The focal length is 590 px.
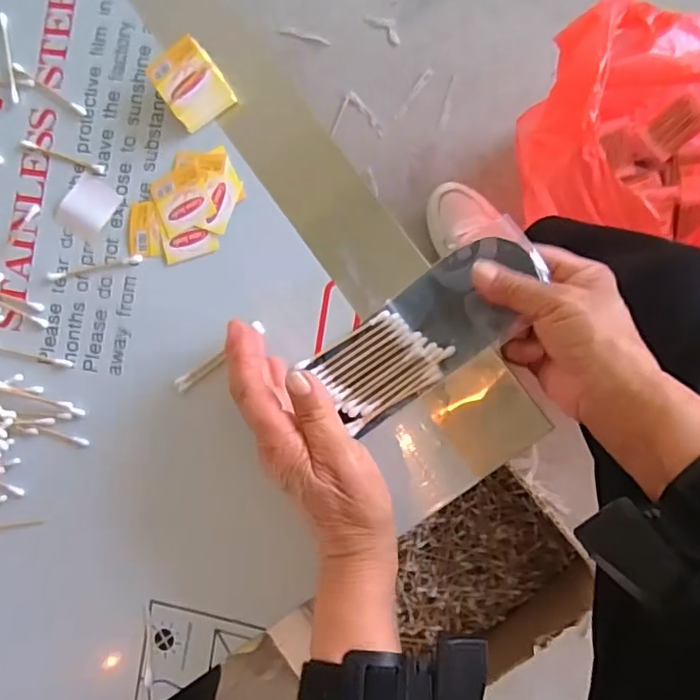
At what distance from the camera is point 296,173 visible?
402 millimetres

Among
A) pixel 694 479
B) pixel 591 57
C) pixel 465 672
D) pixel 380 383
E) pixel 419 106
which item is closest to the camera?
pixel 694 479

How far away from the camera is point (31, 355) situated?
0.432 meters

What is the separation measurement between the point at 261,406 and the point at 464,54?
74.2 centimetres

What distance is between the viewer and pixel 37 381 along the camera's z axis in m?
0.431

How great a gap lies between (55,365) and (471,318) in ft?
0.975

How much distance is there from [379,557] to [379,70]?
2.510ft

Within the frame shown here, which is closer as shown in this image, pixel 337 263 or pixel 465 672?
pixel 465 672

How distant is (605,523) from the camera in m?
0.302

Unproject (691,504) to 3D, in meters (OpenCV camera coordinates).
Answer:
(0.159, 0.072, 0.275)

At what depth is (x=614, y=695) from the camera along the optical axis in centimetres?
34.0

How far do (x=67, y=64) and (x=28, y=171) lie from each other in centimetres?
8.5

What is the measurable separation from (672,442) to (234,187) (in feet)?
1.018

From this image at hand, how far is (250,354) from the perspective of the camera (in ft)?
1.140

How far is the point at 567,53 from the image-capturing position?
0.572 metres

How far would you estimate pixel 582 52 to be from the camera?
56.2 cm

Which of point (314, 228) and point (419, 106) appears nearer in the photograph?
point (314, 228)

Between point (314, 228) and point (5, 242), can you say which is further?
point (5, 242)

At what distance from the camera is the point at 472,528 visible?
75.1 centimetres

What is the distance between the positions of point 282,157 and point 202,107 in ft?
0.210

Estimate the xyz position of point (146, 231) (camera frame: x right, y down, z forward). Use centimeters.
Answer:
(-14.5, -8.5, 42.1)

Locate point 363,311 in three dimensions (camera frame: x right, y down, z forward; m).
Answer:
(0.009, -0.025, 0.390)

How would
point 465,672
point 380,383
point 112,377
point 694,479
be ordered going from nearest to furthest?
point 694,479
point 465,672
point 380,383
point 112,377
